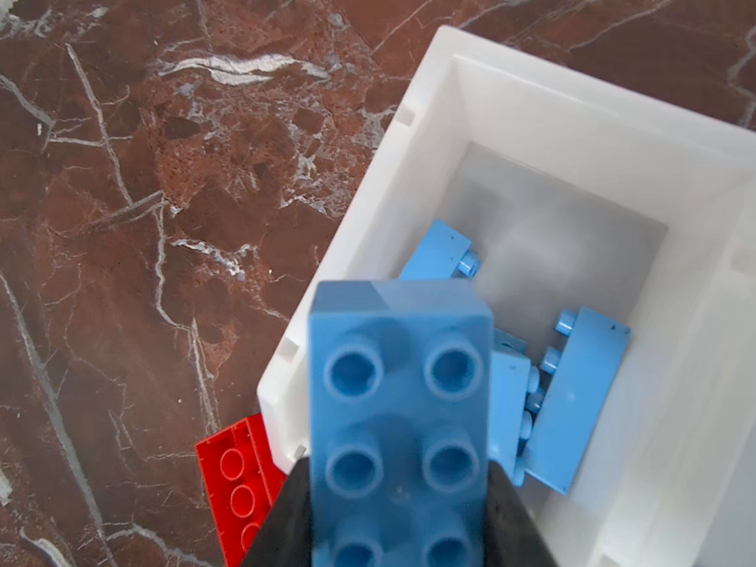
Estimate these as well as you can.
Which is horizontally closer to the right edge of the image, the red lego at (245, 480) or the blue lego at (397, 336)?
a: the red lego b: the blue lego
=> b
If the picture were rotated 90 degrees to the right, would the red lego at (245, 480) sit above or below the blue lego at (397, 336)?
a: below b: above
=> b
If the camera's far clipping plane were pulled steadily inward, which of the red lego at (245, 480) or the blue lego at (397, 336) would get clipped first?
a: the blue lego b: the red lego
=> b
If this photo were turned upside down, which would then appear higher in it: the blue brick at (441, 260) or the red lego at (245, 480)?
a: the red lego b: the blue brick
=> a
